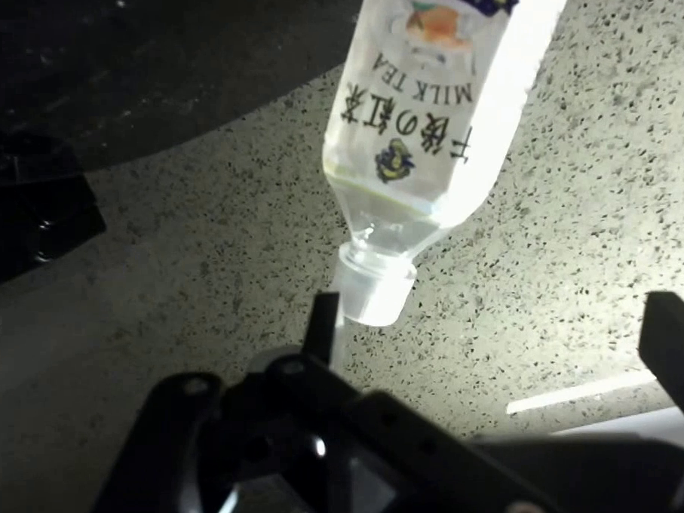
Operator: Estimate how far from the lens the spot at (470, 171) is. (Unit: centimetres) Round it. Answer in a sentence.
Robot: The spot at (470, 171) sits 18 cm from the camera.
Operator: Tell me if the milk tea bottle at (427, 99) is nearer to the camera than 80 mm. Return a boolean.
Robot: False
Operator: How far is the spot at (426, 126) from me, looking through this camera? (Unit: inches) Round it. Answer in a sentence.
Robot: The spot at (426, 126) appears at a camera distance of 7 in.
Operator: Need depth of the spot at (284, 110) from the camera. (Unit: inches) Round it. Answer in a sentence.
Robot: In camera coordinates, the spot at (284, 110) has a depth of 15 in.
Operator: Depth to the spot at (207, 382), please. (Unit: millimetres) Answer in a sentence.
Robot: The spot at (207, 382) sits 109 mm from the camera.
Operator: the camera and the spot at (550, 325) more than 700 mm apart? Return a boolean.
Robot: False
